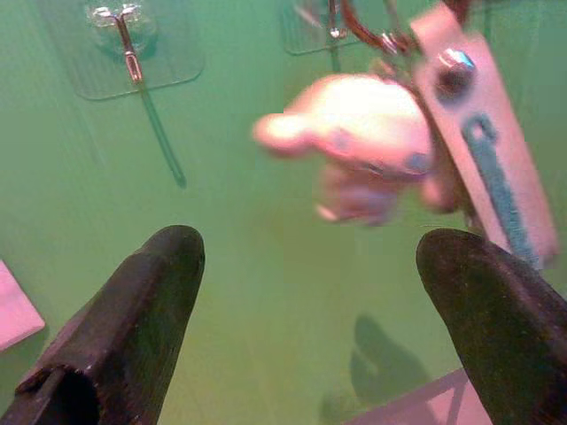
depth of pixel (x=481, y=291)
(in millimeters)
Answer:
about 74 mm
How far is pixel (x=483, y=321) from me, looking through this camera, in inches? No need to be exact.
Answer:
about 3 in
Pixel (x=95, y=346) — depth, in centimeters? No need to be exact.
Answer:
about 6 cm
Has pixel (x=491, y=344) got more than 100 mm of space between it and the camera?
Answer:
no
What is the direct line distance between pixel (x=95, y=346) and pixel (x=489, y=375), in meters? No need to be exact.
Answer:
about 0.07 m
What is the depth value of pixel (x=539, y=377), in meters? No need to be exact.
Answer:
about 0.06 m
